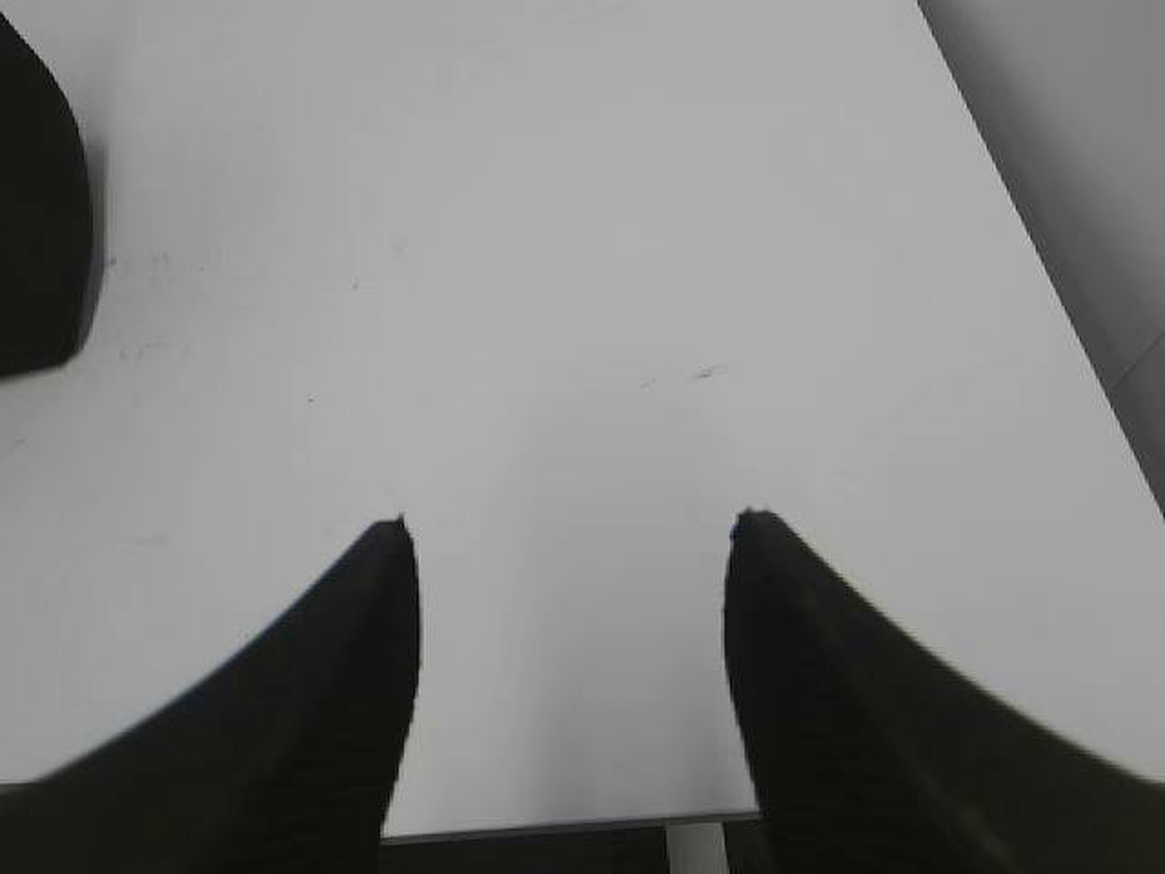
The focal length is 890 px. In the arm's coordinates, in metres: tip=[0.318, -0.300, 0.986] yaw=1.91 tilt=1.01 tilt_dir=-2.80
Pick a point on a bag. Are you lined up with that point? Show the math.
Bag: pixel (37, 219)
Where the gripper would land, going straight down: (570, 833)
Gap right in the picture ≈ -0.216 m
Gap up in the picture ≈ 0.226 m
Picture right, in the arm's axes = (cos(yaw), sin(yaw)) = (cos(1.91), sin(1.91)) = (-0.333, 0.943)
Picture up, in the arm's axes = (-sin(yaw), cos(yaw)) = (-0.943, -0.333)
Move = gap right * picture right + gap up * picture up = -0.216 * (-0.333, 0.943) + 0.226 * (-0.943, -0.333) = (-0.141, -0.279) m
Target = tip + move = (0.318, -0.300) + (-0.141, -0.279) = (0.177, -0.579) m
Length of the move = sqrt((-0.141)^2 + (-0.279)^2) = 0.313 m
Lined up (within 0.02 m)? 0.313 >= 0.02, so no
